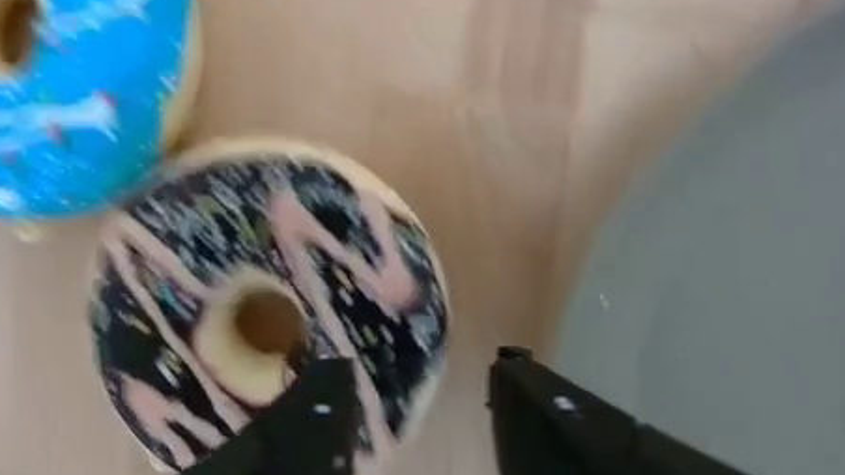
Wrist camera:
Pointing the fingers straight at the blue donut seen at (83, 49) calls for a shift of 6.8 centimeters left and 5.4 centimeters up.
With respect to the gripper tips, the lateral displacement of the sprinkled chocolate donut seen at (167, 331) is 5.3 centimeters left.
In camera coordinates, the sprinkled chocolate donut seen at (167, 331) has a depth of 13.1 centimeters.
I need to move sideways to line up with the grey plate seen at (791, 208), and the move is 8.6 centimeters right.
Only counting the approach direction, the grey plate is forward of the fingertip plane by 3.6 centimeters.
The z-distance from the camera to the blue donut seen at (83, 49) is 12.2 centimeters.
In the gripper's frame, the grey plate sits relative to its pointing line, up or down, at 2.0 centimeters up.
